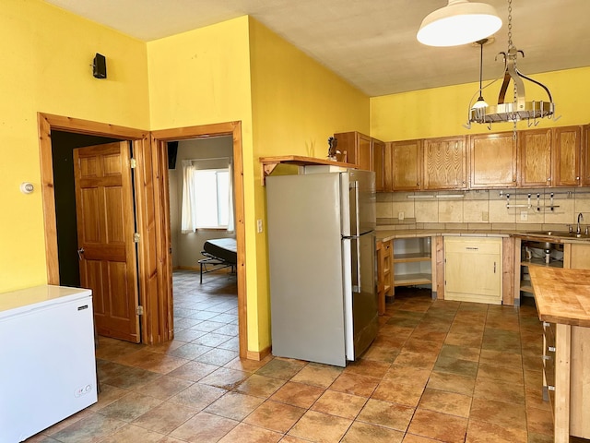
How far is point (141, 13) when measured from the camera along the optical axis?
10.3 ft

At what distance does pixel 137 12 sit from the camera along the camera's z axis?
313 cm

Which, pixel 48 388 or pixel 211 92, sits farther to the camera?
pixel 211 92

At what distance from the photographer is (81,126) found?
10.4 feet

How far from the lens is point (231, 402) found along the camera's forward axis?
280 centimetres

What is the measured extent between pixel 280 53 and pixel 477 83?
10.1 ft

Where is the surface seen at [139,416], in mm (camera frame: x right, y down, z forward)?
(-1003, 1259, 2646)

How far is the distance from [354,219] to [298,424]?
1548 mm

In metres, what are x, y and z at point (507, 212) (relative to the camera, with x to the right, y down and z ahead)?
(2.79, -0.12, 5.39)

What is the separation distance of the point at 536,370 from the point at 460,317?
139cm

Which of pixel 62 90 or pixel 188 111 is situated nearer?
pixel 62 90

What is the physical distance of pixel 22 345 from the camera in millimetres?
2367

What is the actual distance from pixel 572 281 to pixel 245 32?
291 centimetres

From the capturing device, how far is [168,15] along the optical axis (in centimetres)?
320

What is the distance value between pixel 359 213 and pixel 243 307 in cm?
127

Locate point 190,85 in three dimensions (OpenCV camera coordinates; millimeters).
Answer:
(-921, -1197, 3609)

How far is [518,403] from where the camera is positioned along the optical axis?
2693mm

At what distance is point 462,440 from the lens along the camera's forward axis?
7.58ft

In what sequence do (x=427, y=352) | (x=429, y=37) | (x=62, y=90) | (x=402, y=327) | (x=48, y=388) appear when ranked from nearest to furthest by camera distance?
(x=429, y=37) → (x=48, y=388) → (x=62, y=90) → (x=427, y=352) → (x=402, y=327)

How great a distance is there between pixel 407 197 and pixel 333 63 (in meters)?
2.32

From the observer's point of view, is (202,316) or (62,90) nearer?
(62,90)

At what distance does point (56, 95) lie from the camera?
9.86 feet

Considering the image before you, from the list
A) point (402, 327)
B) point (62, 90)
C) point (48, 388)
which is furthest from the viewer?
point (402, 327)
